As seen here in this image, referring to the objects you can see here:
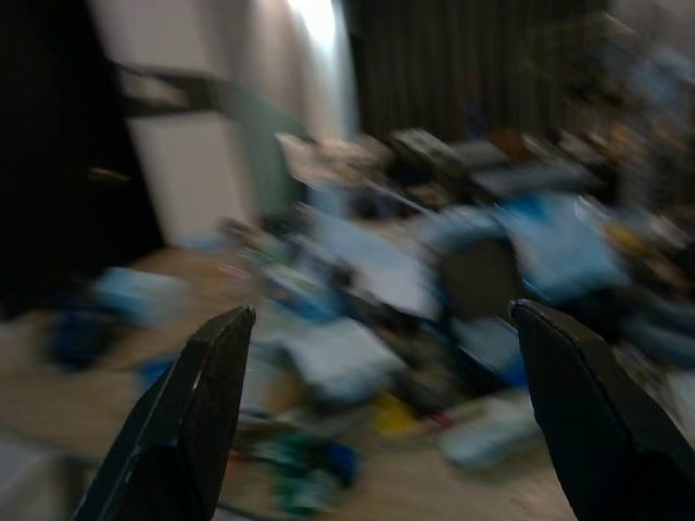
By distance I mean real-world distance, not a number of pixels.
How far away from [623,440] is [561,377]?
0.020 meters

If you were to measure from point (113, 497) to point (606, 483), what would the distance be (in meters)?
0.074

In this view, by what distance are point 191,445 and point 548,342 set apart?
7.0 centimetres

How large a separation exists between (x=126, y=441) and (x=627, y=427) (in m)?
0.076

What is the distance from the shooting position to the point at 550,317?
0.308ft

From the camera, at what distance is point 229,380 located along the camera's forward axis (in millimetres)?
93

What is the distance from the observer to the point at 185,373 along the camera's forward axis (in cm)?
7.7

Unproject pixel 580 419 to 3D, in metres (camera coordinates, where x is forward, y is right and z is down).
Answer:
(0.077, 0.041, 0.029)

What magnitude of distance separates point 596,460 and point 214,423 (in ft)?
0.216

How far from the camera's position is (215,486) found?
83 mm

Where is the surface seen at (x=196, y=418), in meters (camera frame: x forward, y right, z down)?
(0.072, -0.025, 0.027)

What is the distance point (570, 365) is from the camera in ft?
0.269

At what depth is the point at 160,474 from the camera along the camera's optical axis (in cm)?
6.5

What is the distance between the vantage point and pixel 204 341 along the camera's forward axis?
87 mm

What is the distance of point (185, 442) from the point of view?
0.219 feet

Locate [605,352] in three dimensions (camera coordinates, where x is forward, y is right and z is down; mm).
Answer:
(81, 48, 18)

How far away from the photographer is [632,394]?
0.238ft
